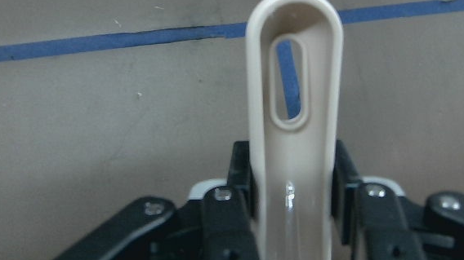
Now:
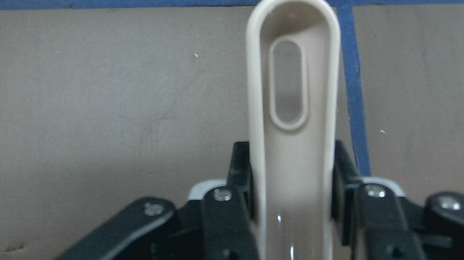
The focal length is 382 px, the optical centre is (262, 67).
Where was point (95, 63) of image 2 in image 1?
[42, 111]
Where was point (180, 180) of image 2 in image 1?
hidden
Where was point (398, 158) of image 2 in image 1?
hidden
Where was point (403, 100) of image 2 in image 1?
[342, 117]
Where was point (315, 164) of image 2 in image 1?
moved
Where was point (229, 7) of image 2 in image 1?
[168, 44]
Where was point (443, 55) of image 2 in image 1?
[378, 69]
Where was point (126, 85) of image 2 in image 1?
[73, 130]
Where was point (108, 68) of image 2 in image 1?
[54, 116]
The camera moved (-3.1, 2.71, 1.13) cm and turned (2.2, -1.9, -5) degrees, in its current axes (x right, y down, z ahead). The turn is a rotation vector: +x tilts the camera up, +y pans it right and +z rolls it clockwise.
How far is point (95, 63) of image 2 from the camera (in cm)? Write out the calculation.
Same point in image 1: (42, 111)
Lens distortion: small
Corrected for the turn = (42, 111) rotated by (-2.2, 1.9, 5) degrees = (54, 106)
Shift in y = 106 - 63 = 43 px
Pixels from centre = 106 - 67 = 39 px
Depth = (focal length * move down - pixels from centre * move ahead) / shift = (382 * 2.71 - 39 * 1.13) / 43 = (1035.22 - 44.07) / 43 = 991.15 / 43 = 23.1 cm
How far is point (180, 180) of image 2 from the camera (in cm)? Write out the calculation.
Same point in image 1: hidden, so can't triangulate
Depth by eye ≈ 21.6 cm
